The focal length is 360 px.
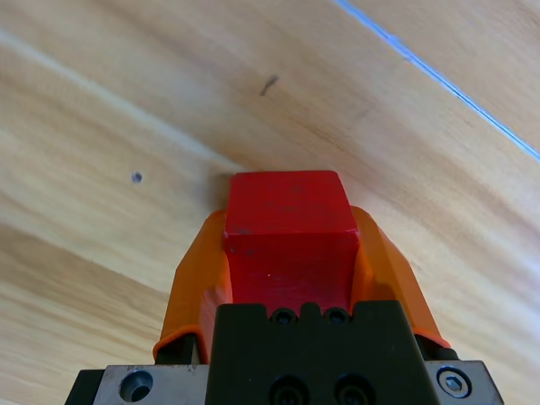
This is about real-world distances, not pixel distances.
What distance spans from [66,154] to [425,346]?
5.37 inches

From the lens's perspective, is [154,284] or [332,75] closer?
[332,75]

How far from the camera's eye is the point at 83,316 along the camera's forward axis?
181mm

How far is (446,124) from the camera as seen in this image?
0.130 metres

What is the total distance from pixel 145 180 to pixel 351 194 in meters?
0.083

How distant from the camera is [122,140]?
0.133m

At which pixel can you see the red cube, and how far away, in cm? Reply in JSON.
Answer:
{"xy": [289, 239], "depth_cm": 10.6}

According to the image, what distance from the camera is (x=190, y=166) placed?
138 millimetres

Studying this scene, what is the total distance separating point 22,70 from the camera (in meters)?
0.119

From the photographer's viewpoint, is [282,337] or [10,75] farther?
[10,75]

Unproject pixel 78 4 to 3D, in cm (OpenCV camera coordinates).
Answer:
(-6.0, -6.2, 10.9)

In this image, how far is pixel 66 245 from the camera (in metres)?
0.158

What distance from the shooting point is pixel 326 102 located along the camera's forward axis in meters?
0.126

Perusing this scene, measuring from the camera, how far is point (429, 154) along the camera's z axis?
0.136 metres

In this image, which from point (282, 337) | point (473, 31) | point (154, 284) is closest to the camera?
point (282, 337)

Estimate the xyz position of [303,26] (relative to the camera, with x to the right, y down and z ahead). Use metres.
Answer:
(0.011, -0.056, 0.113)

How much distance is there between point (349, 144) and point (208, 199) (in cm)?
6.0
